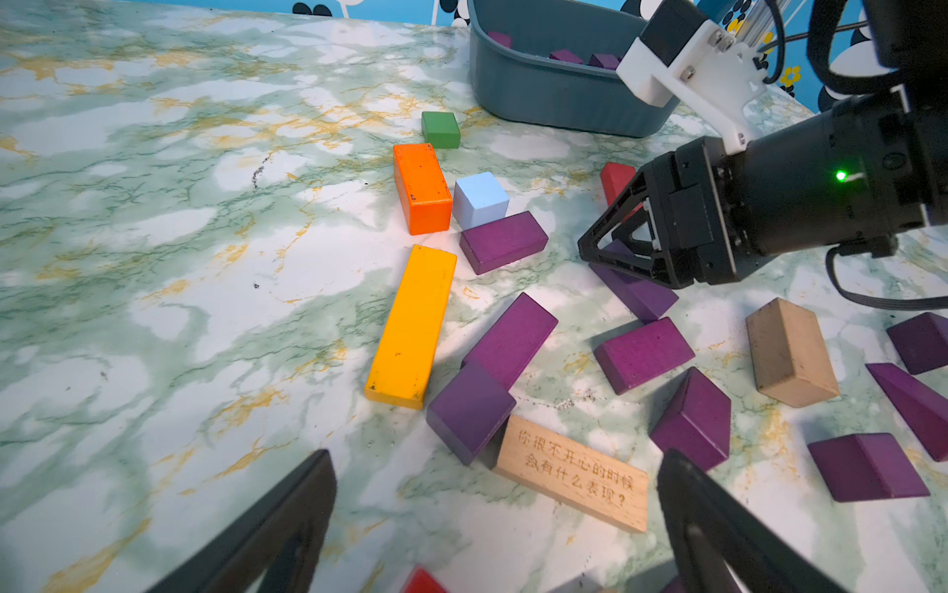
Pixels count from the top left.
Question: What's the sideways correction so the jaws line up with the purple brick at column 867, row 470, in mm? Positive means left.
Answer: -208

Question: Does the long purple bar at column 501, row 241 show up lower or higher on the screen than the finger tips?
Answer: Higher.

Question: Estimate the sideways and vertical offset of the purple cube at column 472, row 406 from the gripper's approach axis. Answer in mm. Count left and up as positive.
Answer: 8, -33

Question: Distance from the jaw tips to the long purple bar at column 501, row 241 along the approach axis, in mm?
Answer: 160

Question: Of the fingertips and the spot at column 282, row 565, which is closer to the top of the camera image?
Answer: The fingertips.

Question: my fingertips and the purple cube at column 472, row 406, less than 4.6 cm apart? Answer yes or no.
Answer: No.

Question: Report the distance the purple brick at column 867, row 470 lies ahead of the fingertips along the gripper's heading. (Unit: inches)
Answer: 2.2

